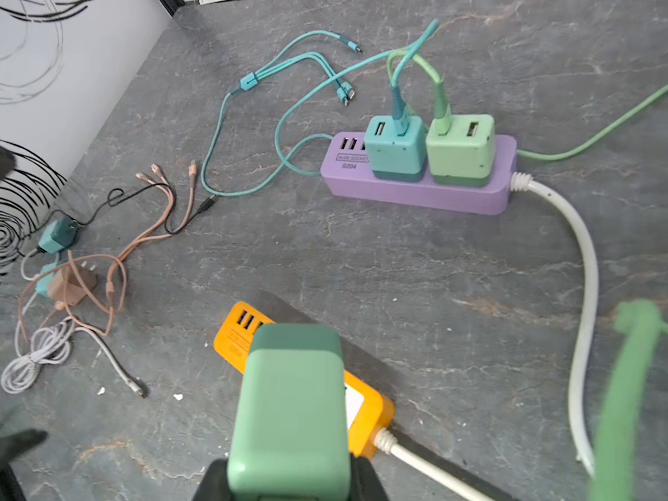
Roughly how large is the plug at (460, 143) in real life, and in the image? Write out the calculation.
True size ≈ 4.8 cm
Opposite edges: (460, 115), (460, 185)
Size in pixels = 185 − 115 = 70 px
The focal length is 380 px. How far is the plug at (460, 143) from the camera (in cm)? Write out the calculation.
Distance from the camera = focal length × true size ÷ size in pixels = 380 × 4.8 ÷ 70 = 26.1 cm
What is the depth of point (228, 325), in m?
0.34
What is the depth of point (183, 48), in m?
0.66
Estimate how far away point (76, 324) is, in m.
0.49
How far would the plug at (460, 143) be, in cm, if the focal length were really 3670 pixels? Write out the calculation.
Distance from the camera = focal length × true size ÷ size in pixels = 3670 × 4.8 ÷ 70 = 251.7 cm
